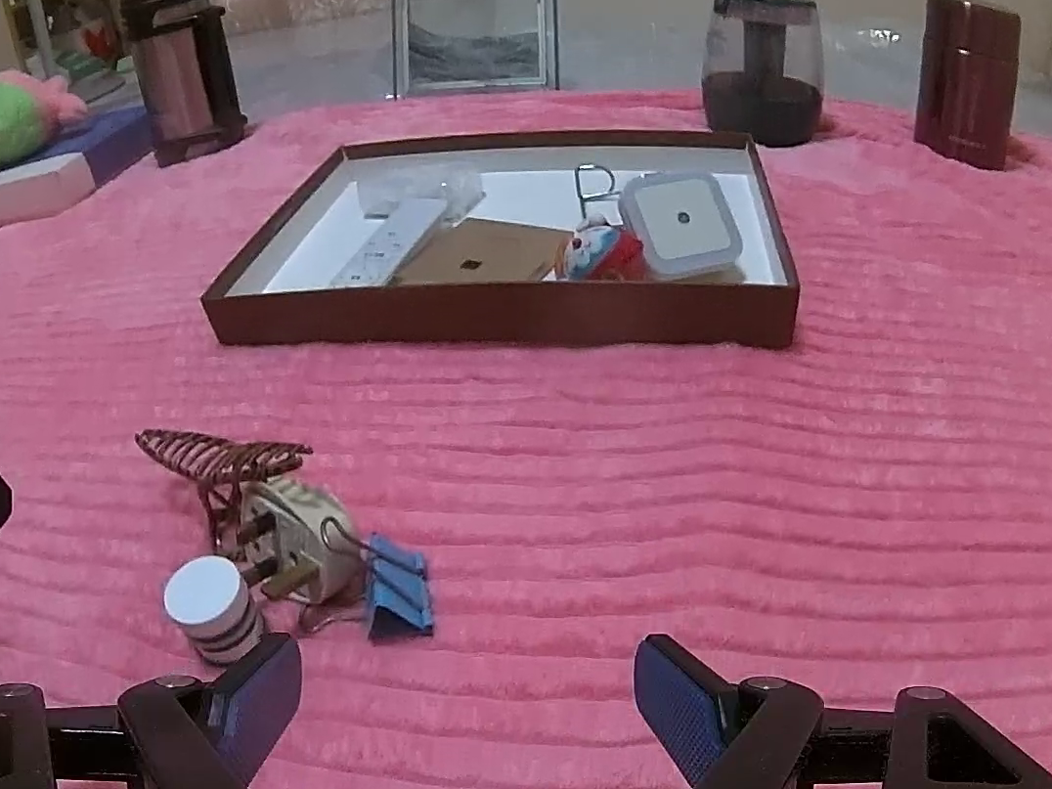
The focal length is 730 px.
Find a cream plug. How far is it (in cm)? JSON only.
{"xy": [295, 540], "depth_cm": 27.0}
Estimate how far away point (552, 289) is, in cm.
36.2
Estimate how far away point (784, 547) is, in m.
0.27
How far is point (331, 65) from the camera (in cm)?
116.0
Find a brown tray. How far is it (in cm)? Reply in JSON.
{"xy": [501, 320], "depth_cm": 38.1}
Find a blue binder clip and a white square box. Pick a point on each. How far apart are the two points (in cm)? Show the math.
Blue binder clip: at (400, 586), depth ≈ 26.3 cm
White square box: at (681, 224), depth ≈ 39.4 cm
Gap across the image ≈ 23.7 cm
Depth gap = 39.4 - 26.3 = 13.1 cm
Total distance = √(gap across the image² + depth gap²) = √(23.7² + 13.1²) = 27.1 cm
